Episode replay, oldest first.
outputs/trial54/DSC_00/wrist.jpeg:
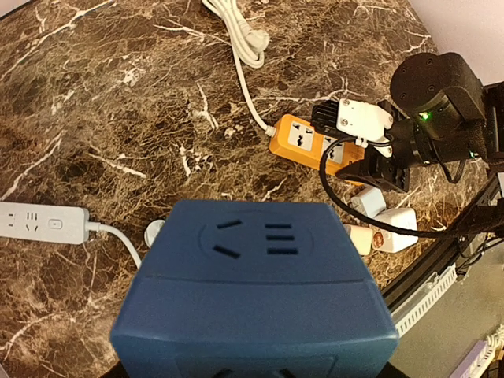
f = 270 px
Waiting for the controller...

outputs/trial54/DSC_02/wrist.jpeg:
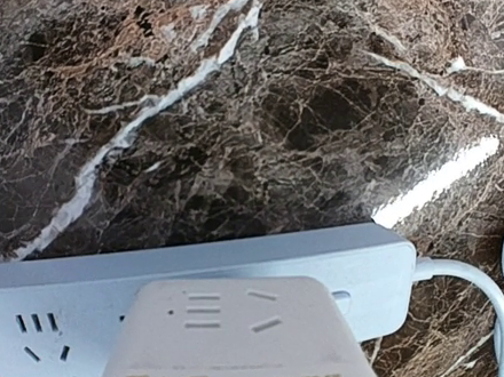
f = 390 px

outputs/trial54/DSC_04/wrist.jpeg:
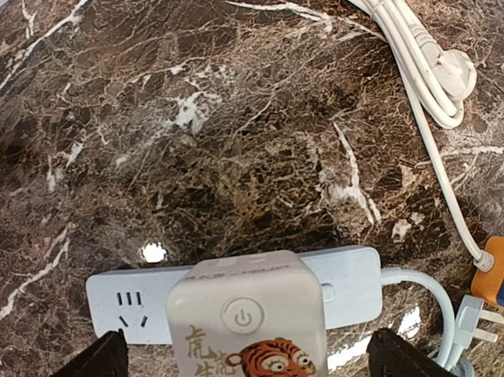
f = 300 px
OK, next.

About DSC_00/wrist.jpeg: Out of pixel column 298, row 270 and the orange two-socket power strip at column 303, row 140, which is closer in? Pixel column 298, row 270.
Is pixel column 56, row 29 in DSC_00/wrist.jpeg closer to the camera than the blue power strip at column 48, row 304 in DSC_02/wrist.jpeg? No.
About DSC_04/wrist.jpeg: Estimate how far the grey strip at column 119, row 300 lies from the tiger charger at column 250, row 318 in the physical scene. 10 centimeters.
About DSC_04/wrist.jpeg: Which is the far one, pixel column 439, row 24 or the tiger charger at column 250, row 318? Pixel column 439, row 24.
